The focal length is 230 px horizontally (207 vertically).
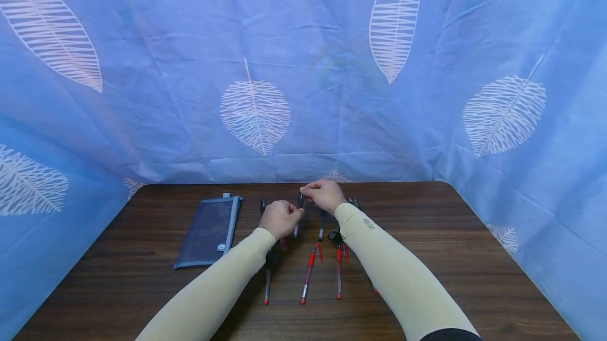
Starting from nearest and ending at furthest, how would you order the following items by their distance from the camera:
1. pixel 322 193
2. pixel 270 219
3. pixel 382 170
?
pixel 270 219 < pixel 322 193 < pixel 382 170

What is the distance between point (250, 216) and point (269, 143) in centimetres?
23.4

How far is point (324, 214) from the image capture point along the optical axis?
24.92 inches

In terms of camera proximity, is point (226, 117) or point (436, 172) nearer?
point (226, 117)

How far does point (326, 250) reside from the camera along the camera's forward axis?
0.535 metres

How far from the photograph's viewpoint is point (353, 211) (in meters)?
0.463

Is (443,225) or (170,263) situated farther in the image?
(443,225)

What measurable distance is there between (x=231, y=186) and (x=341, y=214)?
415 millimetres

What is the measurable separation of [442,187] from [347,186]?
0.314 m

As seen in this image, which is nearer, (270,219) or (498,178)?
(270,219)

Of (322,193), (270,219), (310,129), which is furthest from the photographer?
(310,129)

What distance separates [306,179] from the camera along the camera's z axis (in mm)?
735

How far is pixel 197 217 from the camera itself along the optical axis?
0.608 meters

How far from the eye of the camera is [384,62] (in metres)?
0.439

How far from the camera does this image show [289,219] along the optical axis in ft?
1.574

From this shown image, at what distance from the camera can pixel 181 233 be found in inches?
22.88

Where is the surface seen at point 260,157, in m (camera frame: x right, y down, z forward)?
(-0.102, -0.042, 0.637)

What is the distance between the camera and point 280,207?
494 millimetres

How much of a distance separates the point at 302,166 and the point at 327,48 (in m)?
0.336

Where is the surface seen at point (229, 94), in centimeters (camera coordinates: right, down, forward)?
(-14.8, -18.9, 49.8)

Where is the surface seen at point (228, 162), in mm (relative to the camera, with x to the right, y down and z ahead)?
(-195, -26, 647)

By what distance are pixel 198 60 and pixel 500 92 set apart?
0.663 m

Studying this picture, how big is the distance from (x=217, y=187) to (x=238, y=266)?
1.338 feet
